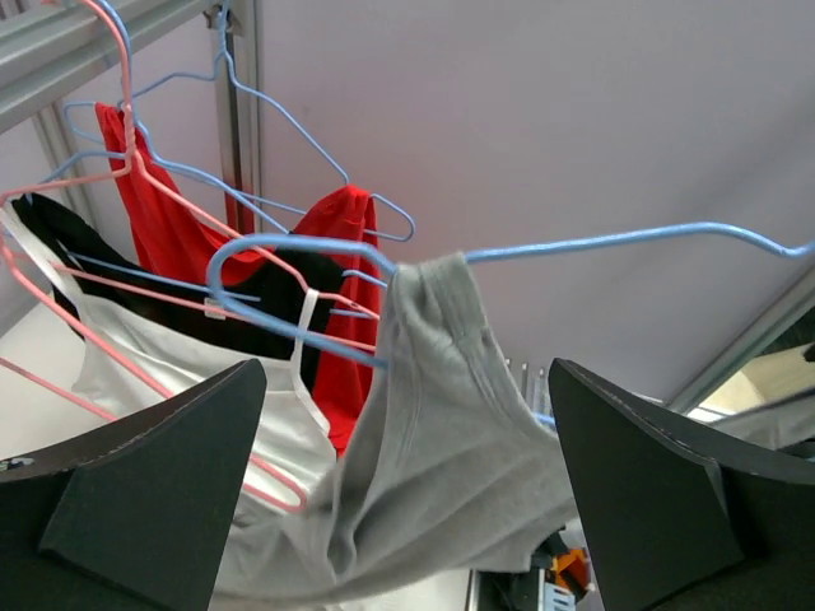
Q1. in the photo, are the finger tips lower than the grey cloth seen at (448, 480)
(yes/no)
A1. No

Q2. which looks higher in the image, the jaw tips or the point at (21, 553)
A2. The jaw tips

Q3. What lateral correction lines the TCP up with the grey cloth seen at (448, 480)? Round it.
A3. Right: 2 centimeters

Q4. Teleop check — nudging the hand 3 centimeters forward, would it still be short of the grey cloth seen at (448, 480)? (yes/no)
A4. No

